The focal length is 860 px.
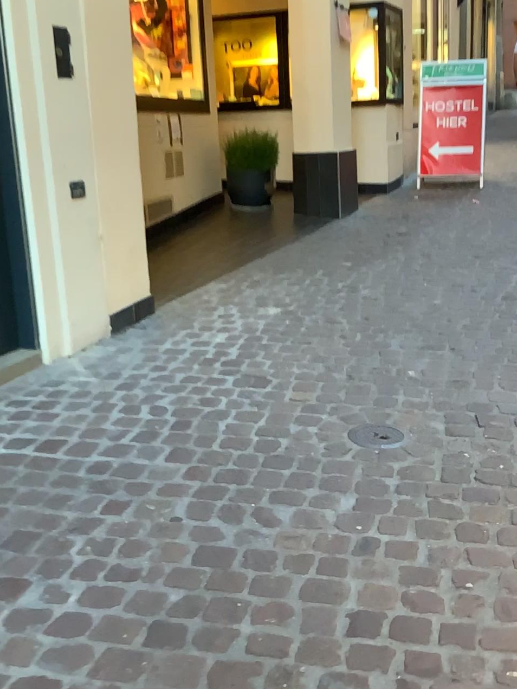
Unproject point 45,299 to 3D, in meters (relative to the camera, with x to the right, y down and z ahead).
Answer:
(-0.91, -0.19, 3.71)

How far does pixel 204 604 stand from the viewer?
204cm

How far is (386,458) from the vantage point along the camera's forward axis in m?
2.75

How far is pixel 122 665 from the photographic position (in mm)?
1837

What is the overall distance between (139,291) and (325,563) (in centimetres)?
251

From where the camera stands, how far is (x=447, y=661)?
1.80 meters

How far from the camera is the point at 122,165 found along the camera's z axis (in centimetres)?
419

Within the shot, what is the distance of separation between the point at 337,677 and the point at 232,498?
2.74 ft

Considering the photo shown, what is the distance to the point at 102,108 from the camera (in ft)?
13.1

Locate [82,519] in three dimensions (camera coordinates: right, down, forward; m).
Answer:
(-0.49, 0.49, 2.46)

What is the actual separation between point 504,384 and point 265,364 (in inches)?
39.3

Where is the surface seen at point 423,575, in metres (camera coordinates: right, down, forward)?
(0.40, 0.56, 2.11)

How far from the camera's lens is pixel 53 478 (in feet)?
8.88

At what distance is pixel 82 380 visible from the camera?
3.55 metres

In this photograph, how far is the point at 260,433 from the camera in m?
2.98
